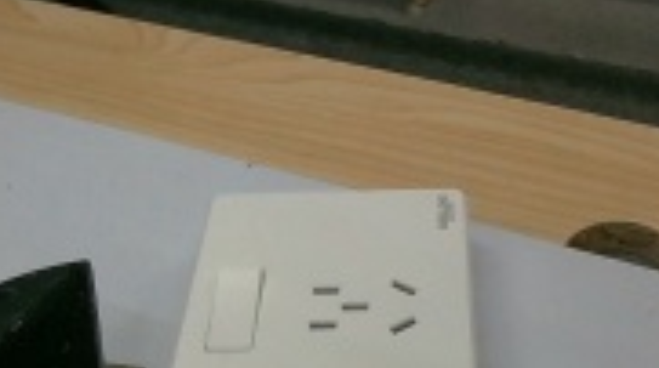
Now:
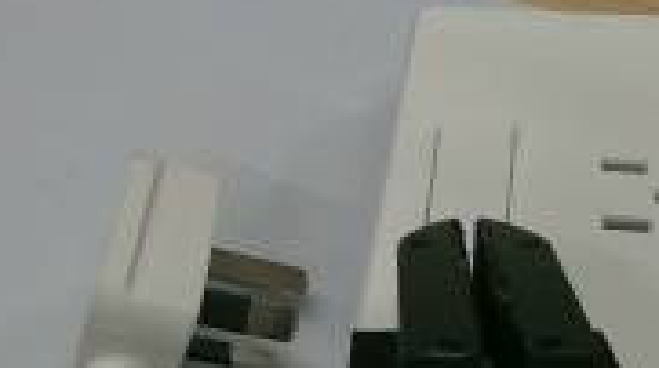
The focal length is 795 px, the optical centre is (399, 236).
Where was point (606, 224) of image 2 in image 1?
[311, 326]
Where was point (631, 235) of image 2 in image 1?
[325, 331]
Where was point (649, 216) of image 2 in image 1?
[337, 319]
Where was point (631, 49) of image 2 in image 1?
[340, 214]
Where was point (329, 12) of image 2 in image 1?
[168, 190]
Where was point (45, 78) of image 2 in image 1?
out of view
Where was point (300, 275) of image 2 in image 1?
out of view
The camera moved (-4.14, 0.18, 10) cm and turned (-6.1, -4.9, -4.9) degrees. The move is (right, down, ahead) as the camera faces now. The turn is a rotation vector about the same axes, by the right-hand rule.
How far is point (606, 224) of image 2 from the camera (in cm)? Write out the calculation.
Same point in image 1: (311, 326)
Lens distortion: small
With the camera's turn undone = (311, 326) rotated by (6.1, 4.9, 4.9) degrees = (376, 236)
Parallax in x = 376 − 606 = -230 px
Pixels from centre = 376 − 399 = -23 px
Depth = (focal length × move right − pixels from centre × move ahead) / parallax = (795 × (-4.14) − (-23) × 10) / (-230) = (-3291.3 − (-230)) / (-230) = -3061.3 / (-230) = 13.3 cm
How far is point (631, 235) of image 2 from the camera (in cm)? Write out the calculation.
Same point in image 1: (325, 331)
Lens distortion: small
With the camera's turn undone = (325, 331) rotated by (6.1, 4.9, 4.9) degrees = (389, 242)
Parallax in x = 389 − 631 = -242 px
Pixels from centre = 389 − 399 = -10 px
Depth = (focal length × move right − pixels from centre × move ahead) / parallax = (795 × (-4.14) − (-10) × 10) / (-242) = (-3291.3 − (-100)) / (-242) = -3191.3 / (-242) = 13.2 cm
